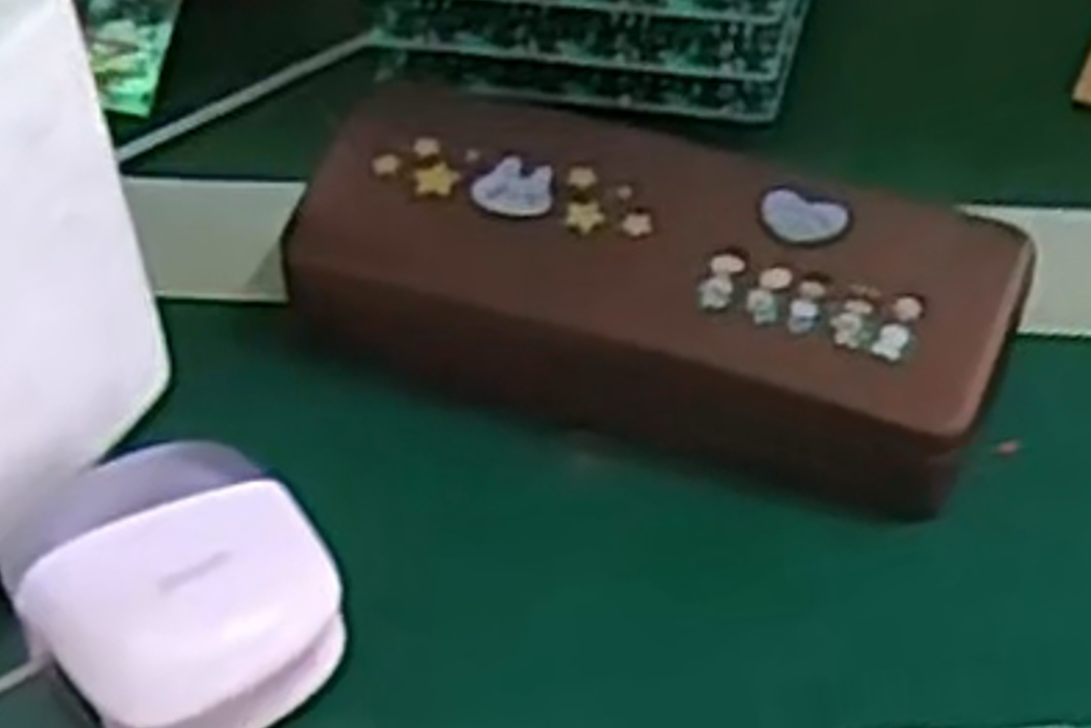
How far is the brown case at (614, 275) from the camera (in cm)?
40.7
